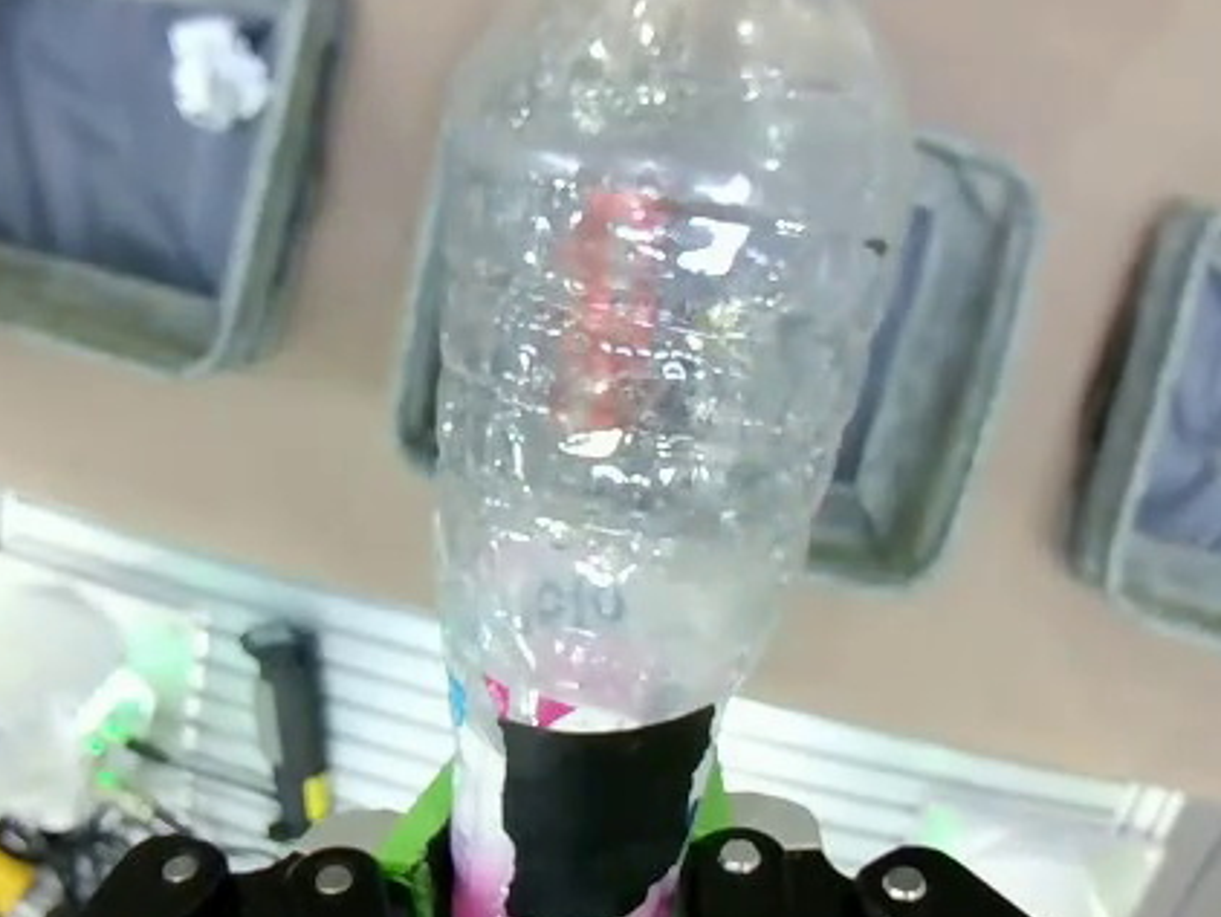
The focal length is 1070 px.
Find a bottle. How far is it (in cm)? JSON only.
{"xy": [672, 201], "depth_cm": 8.2}
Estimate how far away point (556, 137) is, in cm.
8.6
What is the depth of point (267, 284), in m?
0.538
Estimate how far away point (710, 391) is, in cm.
8.7
